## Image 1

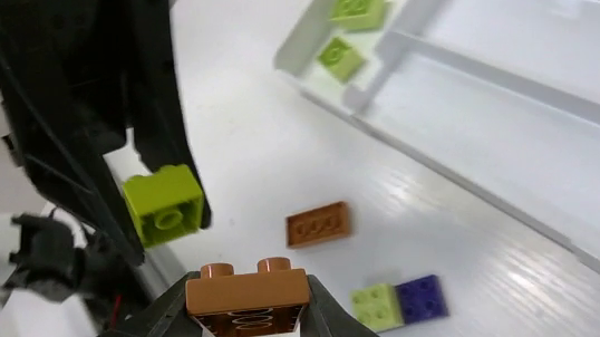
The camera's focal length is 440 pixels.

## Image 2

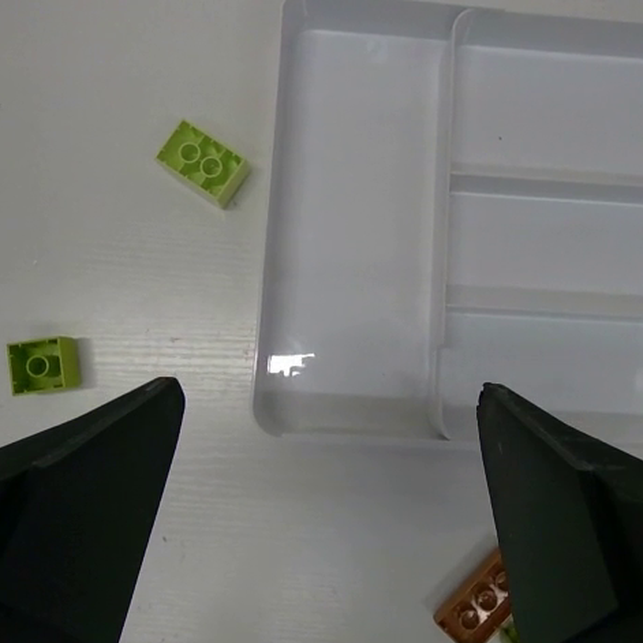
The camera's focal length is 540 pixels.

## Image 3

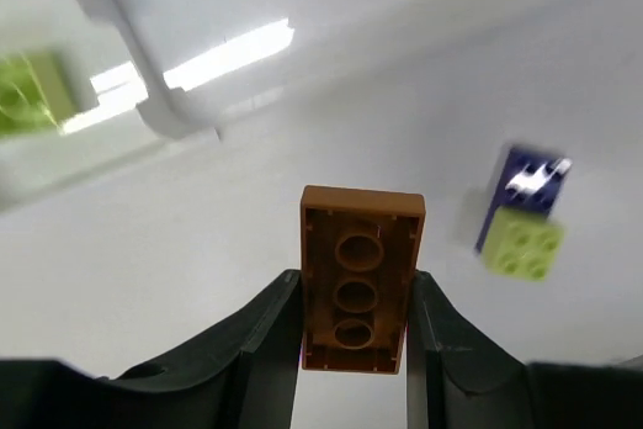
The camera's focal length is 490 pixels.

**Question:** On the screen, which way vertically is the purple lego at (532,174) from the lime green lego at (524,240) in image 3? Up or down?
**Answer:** up

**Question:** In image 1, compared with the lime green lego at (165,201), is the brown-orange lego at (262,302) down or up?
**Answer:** down

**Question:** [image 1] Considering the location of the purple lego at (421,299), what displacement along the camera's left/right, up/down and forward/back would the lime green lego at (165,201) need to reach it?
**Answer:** right: 6.4 inches / down: 2.6 inches / forward: 5.2 inches

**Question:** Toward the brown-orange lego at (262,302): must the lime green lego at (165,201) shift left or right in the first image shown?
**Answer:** right

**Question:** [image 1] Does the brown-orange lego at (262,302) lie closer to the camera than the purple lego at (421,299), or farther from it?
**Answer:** closer

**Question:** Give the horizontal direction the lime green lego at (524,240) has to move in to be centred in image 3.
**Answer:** left

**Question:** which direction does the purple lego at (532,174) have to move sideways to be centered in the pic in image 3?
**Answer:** left

